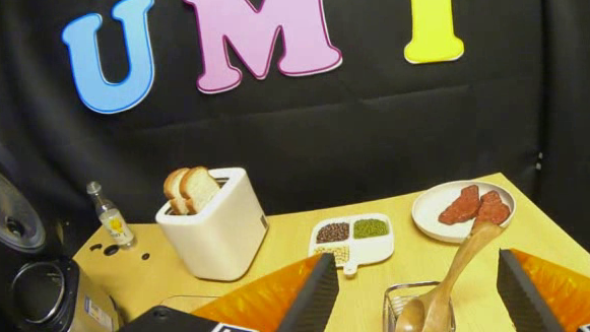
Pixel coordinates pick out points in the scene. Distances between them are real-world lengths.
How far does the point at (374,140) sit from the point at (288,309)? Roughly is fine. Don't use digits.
seven hundred fifty-five millimetres
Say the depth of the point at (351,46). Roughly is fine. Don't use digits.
seven hundred twenty-four millimetres
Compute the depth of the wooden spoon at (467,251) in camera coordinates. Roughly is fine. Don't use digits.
two hundred ninety-two millimetres
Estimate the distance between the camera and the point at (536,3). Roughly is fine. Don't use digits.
six hundred thirty-six millimetres
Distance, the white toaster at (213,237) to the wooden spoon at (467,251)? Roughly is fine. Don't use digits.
four hundred two millimetres
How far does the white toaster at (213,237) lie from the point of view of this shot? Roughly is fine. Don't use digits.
five hundred forty-three millimetres
